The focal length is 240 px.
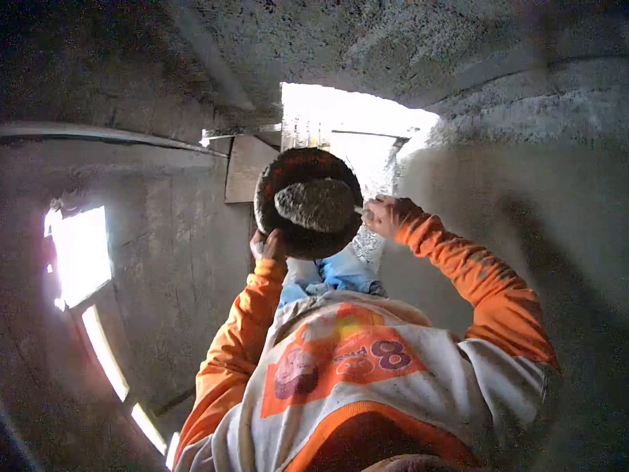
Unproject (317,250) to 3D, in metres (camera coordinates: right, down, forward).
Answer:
(0.006, 0.031, 0.499)

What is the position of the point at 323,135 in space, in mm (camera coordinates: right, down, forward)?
(39, -514, 1158)

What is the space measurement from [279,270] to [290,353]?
19.4 centimetres

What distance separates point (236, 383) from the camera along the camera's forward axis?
27.9 centimetres

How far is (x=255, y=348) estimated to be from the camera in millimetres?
372

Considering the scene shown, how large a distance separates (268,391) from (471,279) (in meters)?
0.338

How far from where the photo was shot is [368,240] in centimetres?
180.5

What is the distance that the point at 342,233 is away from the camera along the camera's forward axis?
0.490 metres

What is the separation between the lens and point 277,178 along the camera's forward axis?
498 mm

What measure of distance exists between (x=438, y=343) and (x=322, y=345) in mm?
143

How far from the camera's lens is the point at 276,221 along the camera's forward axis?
499 millimetres

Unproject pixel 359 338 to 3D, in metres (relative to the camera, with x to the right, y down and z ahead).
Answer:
(0.056, 0.131, 0.285)

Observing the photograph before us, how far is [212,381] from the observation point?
278 millimetres

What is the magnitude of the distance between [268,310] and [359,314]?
0.527 feet

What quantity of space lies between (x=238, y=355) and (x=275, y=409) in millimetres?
175

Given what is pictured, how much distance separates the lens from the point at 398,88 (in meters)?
0.693

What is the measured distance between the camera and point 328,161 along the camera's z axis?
0.535 metres
